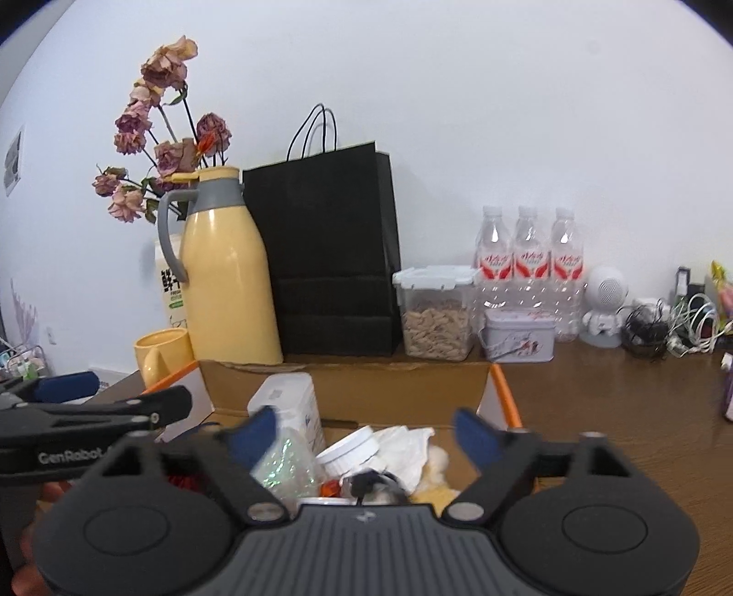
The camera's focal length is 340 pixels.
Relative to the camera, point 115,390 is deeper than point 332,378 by 0.12m.
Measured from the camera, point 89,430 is 0.10m away.
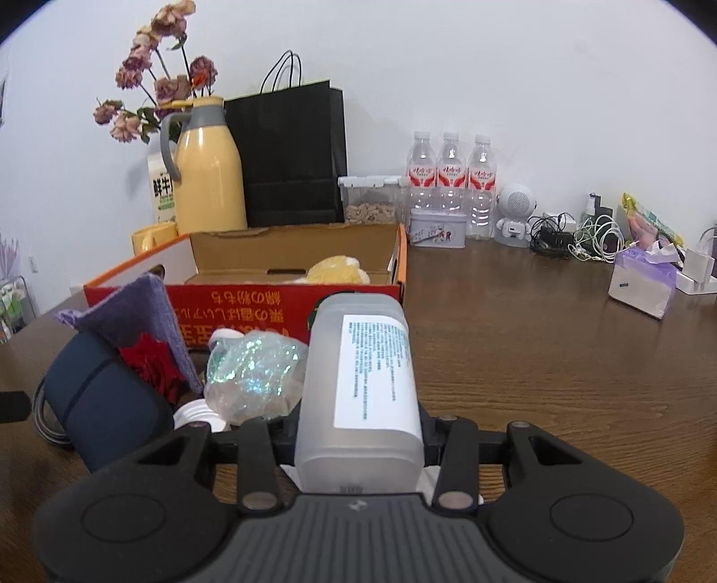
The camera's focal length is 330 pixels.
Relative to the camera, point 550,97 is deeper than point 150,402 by 0.36m.
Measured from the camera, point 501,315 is 0.35m away.
